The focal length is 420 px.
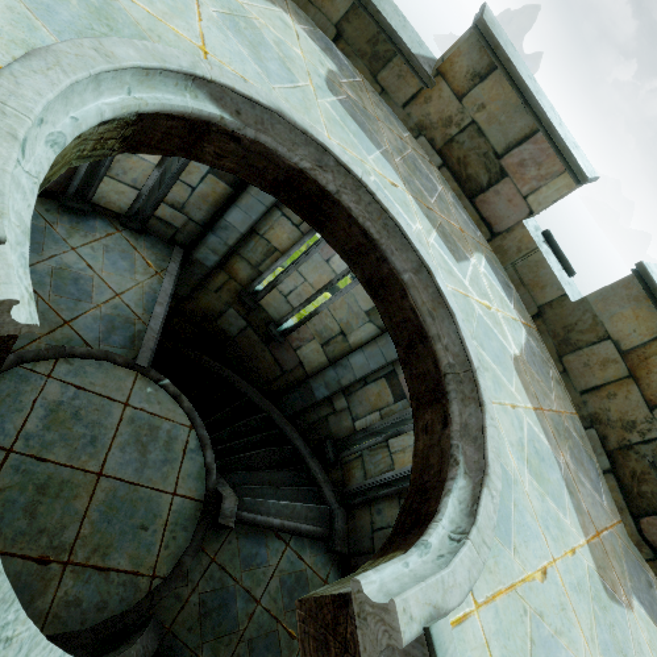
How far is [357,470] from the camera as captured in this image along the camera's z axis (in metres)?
7.69

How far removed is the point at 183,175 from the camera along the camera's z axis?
6838 mm

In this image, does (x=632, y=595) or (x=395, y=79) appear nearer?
(x=632, y=595)

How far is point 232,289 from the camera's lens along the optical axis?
858 cm

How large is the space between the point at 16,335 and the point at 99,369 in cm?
497

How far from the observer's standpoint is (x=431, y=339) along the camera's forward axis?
3817 mm

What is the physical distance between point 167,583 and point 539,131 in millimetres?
7459

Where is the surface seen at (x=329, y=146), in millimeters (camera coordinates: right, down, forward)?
(13, -1538, 3610)

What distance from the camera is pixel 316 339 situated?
27.3 ft

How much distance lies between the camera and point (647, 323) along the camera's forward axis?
5.01m

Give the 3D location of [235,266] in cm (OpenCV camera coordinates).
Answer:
(-181, -120, 822)

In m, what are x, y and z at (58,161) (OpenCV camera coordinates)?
(-1.41, -0.87, 2.23)

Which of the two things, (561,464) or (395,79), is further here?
(395,79)

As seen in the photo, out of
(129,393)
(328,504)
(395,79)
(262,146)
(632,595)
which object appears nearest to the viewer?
(262,146)

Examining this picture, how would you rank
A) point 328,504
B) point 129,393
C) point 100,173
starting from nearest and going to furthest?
point 129,393, point 100,173, point 328,504

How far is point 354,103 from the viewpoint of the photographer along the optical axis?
16.0 ft

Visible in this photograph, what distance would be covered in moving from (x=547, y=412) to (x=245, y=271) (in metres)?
5.81

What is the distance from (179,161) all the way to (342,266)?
3.10 meters

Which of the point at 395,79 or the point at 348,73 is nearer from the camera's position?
the point at 348,73

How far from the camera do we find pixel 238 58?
3.33 meters

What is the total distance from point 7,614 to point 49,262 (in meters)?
5.53

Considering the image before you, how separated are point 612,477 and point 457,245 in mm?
3218

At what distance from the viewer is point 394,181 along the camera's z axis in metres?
4.56
